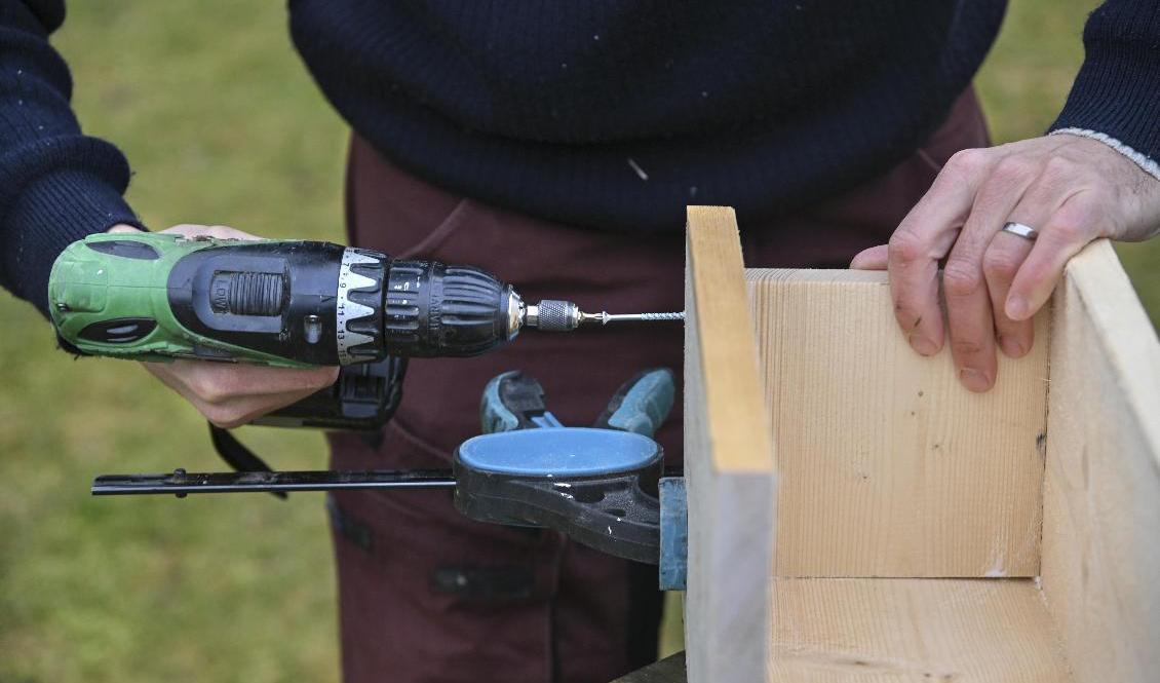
From the lens, the drill bit near (x=577, y=317) is about 30.3 inches away.
The z-distance from the camera to the teal clamp grip near (x=644, y=404) is 30.3 inches.
The distance from the camera to the green cordless drill near (x=291, y=312) is 28.9 inches.
Looking through the camera, the point at (x=951, y=38) is about 33.7 inches away.
The z-distance from the camera to the clamp bar near (x=271, y=480) is 29.8 inches.
The direct distance between the drill bit near (x=577, y=317) and the green cordless drill near (x=291, y=312) works out to 4.7 inches.
The vector from the teal clamp grip near (x=644, y=404) to the clamp bar near (x=271, y=480) has a length of 6.2 inches.
The distance from the camera to the point at (x=248, y=279) is 29.0 inches.
